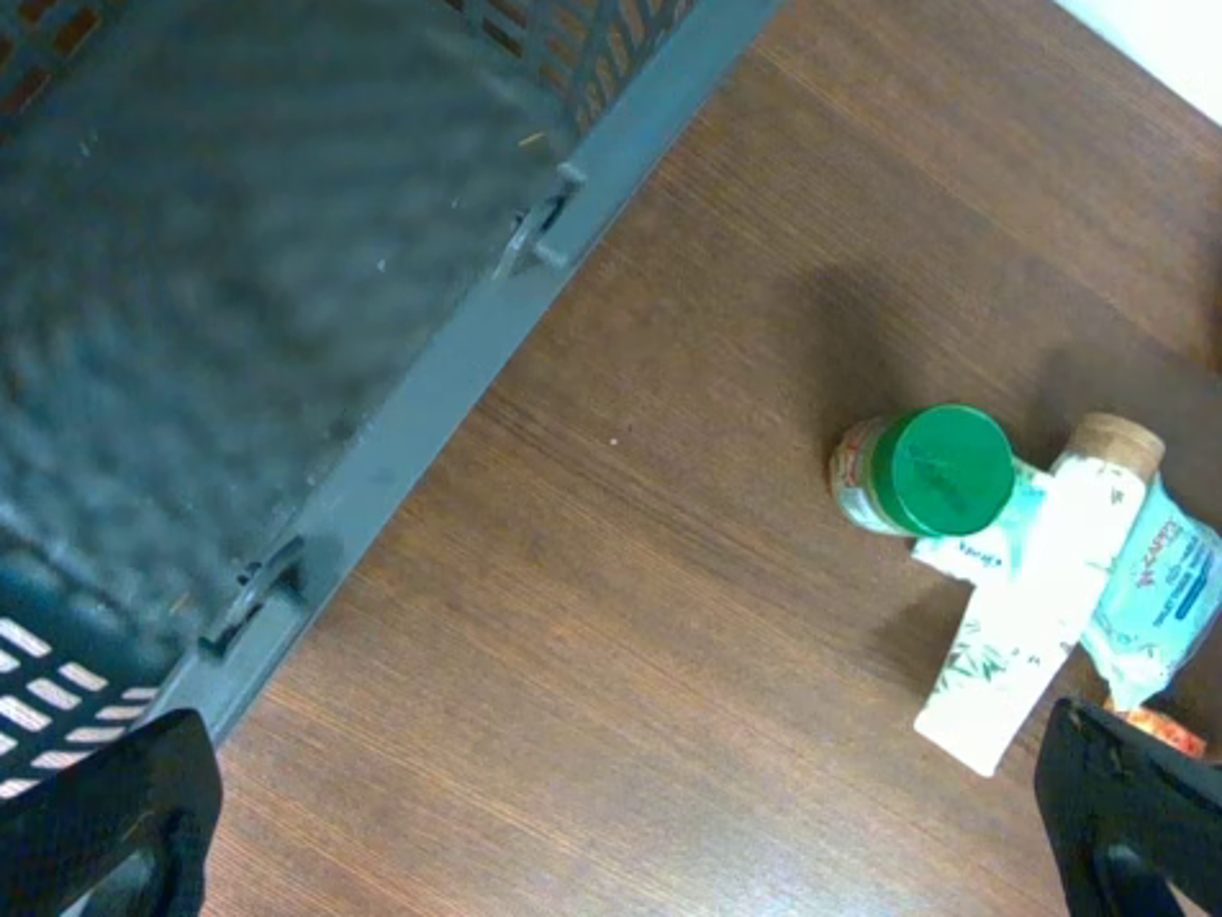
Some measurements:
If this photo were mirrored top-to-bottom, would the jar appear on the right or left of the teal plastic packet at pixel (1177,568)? left
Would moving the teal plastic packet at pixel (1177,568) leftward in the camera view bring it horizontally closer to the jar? yes
